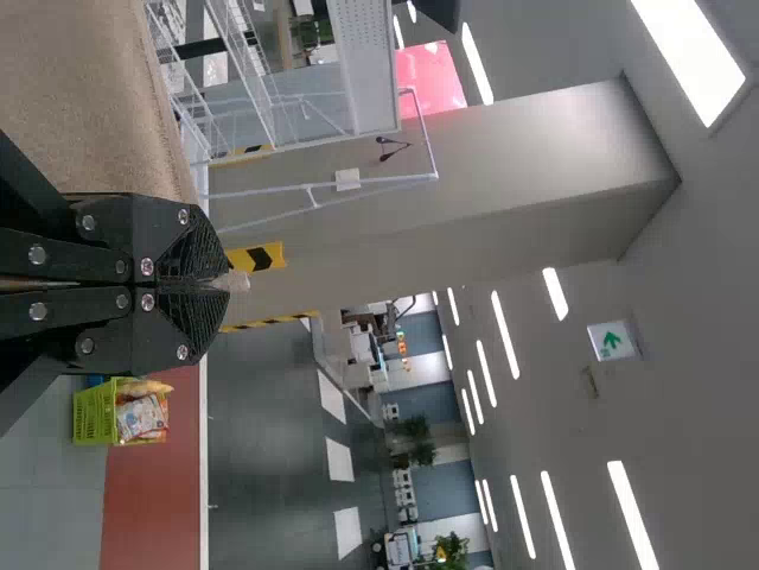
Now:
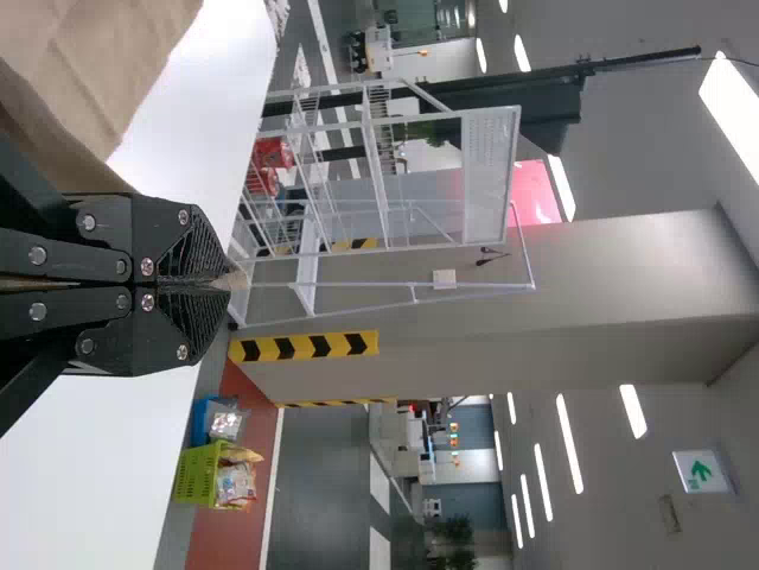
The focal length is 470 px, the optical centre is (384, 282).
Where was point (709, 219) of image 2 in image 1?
[613, 89]
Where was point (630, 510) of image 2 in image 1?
[559, 385]
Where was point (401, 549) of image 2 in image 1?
[363, 452]
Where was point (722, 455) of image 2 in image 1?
[631, 323]
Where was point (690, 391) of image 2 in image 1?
[603, 267]
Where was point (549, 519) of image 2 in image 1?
[494, 405]
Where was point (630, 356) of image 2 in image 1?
[542, 239]
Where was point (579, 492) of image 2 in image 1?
[516, 377]
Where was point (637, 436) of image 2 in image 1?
[561, 318]
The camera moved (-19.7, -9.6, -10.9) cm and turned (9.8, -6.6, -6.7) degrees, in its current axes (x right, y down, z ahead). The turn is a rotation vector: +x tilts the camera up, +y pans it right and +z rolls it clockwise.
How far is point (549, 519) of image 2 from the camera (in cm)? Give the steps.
In image 1: (494, 405)
Lens distortion: small
Without the rotation = (494, 405) rotated by (-9.8, 6.6, 6.7) degrees = (541, 519)
Shift in x = 541 - 549 = -8 px, too small to triangulate
Depth by eye ≈ 782.0 cm
